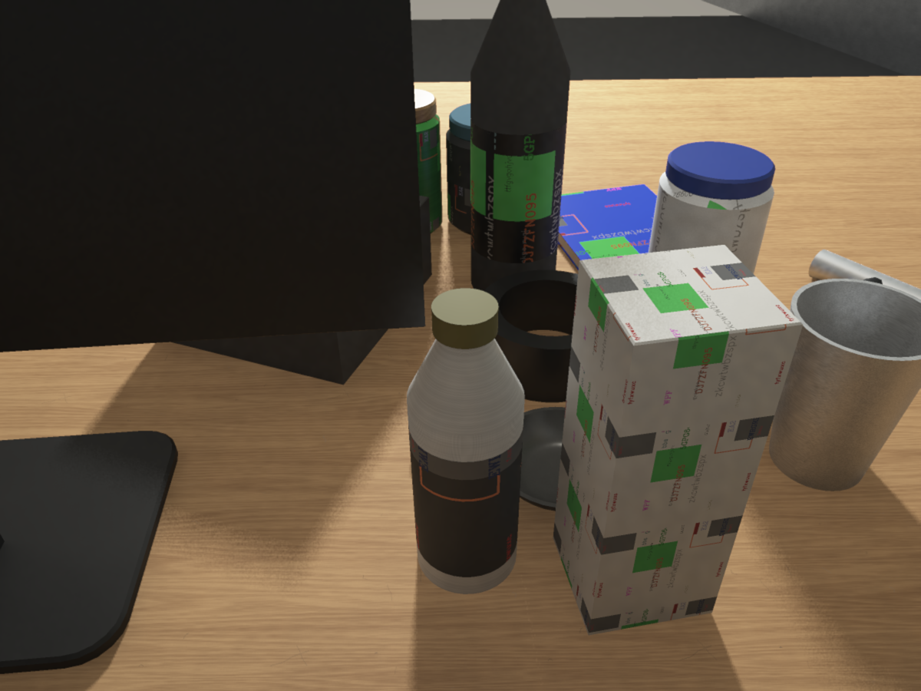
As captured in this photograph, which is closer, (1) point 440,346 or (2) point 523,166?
(1) point 440,346

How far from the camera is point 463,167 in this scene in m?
0.706

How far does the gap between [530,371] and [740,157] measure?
0.220 m

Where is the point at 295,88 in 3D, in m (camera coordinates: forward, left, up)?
(0.299, 0.066, 0.103)

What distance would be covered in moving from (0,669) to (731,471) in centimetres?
36.7

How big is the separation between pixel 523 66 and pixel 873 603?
0.405m

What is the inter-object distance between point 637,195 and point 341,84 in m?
0.546

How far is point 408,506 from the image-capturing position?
1.522ft

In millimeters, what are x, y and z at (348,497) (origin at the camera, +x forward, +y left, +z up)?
(470, 71, -96)

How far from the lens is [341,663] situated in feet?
1.247

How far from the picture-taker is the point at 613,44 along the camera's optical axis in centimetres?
417.1

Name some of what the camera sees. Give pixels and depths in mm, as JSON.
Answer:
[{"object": "box", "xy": [664, 428], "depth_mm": 309}]

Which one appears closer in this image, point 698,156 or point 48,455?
point 48,455

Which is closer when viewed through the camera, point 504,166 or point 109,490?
point 109,490

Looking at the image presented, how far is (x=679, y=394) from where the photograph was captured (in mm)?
299

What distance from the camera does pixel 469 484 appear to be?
0.361m

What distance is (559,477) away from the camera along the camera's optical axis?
0.410 metres

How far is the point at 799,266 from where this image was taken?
2.275 ft
